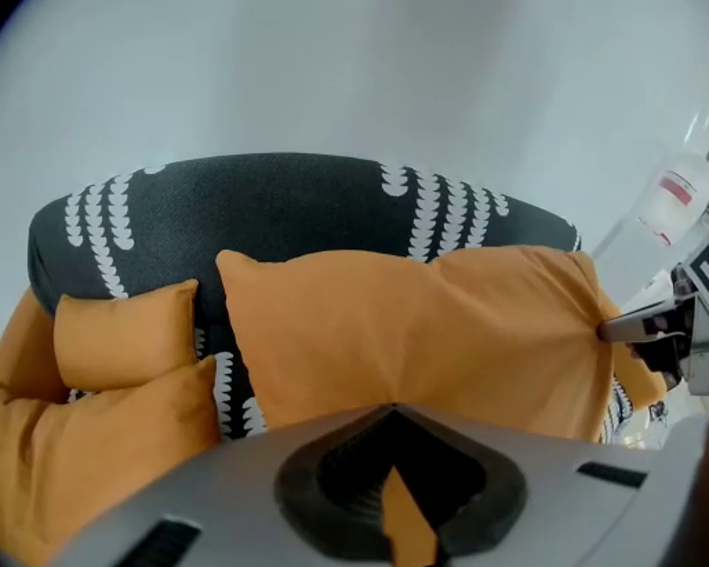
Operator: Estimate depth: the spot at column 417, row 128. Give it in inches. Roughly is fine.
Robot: 12 inches
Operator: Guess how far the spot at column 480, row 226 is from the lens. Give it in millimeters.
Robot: 375 millimeters
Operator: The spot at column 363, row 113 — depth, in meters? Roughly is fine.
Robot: 0.28 meters
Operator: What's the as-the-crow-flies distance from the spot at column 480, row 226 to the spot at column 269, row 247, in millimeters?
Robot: 395 millimeters
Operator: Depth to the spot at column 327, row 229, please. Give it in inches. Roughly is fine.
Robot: 13 inches
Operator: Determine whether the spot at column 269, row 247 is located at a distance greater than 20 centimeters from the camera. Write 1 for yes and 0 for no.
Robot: 1
